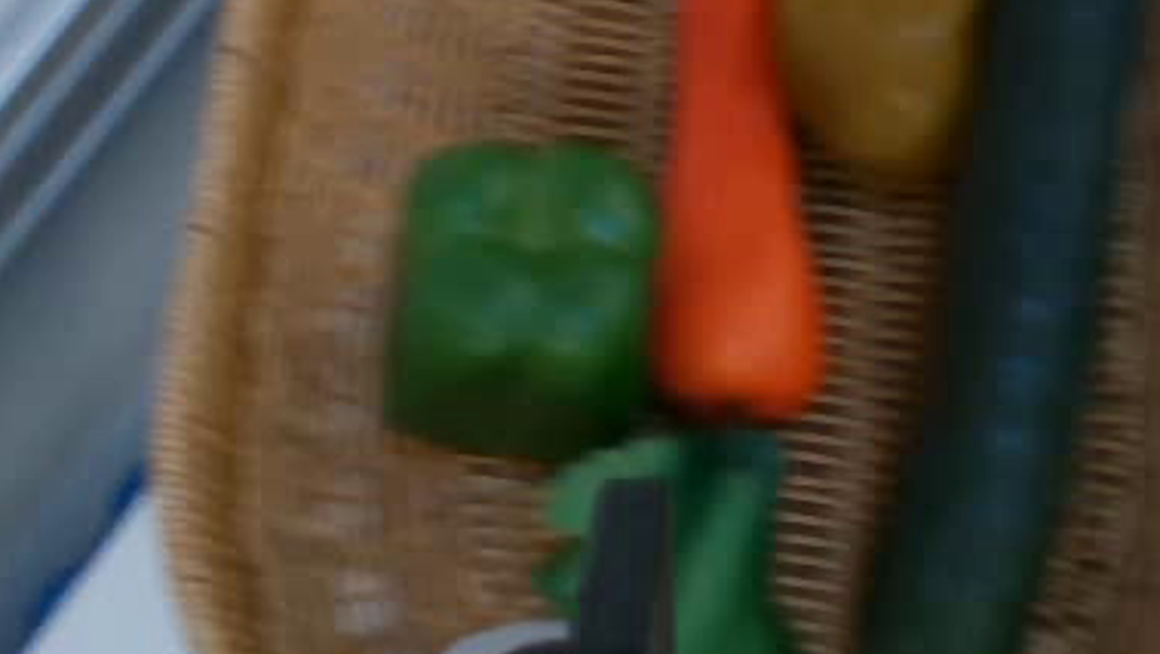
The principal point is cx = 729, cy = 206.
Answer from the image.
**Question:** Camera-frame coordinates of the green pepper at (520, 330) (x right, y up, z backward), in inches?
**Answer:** -1.8, -1.0, -15.6

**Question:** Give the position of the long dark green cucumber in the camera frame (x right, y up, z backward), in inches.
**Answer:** 2.2, -2.2, -15.9

